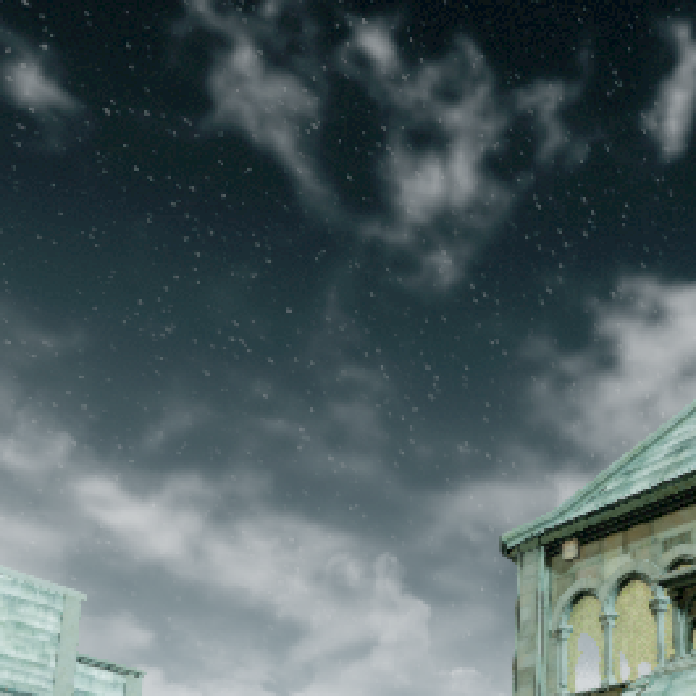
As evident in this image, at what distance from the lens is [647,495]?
13123 millimetres

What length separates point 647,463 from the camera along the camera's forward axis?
15404 mm

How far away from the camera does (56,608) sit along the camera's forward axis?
118 ft

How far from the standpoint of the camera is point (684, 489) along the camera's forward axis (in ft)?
41.2

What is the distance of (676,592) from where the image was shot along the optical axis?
9085 millimetres

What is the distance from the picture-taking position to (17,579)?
118 ft

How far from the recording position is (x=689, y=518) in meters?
12.4

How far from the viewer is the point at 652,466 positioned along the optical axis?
15.0 m
